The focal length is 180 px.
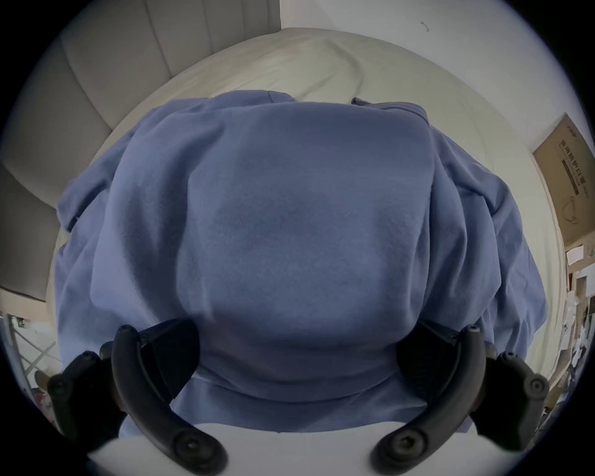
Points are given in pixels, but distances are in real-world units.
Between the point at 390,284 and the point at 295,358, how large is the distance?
0.055 m

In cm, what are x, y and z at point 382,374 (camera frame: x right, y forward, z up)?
(4.6, 6.9, -7.3)

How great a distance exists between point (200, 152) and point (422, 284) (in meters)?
0.121

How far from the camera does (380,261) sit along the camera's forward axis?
0.062 metres

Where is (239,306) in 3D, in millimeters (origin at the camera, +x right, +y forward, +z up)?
(-25, 68, -28)

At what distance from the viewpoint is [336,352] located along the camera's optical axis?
0.070m

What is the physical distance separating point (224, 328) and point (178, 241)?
0.050 m

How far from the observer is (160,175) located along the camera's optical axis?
0.235ft

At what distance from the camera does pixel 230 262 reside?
2.65 inches

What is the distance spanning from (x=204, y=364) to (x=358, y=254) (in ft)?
0.338

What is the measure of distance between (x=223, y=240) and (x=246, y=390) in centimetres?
8.7

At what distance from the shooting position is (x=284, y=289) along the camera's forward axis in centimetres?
6.5

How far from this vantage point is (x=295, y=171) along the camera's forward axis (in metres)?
0.064

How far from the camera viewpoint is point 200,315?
0.078 meters

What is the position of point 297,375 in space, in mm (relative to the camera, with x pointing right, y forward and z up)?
(0, 71, -69)

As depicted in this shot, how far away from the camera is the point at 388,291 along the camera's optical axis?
6.2 cm

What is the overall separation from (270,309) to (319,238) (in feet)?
0.111

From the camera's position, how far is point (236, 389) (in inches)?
2.89
